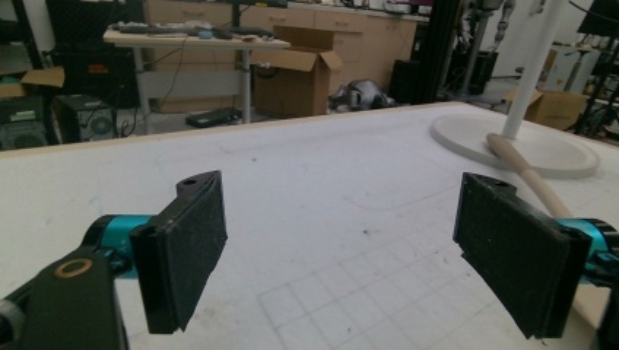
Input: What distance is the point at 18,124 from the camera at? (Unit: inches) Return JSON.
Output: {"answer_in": 44.1}
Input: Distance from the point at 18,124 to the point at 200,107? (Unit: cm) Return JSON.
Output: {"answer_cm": 121.1}
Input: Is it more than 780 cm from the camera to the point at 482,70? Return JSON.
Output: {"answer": false}
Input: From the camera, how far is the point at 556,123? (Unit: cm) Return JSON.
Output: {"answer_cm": 258.3}
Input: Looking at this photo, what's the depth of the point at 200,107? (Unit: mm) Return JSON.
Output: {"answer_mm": 2262}
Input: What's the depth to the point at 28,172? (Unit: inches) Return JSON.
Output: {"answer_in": 11.2}
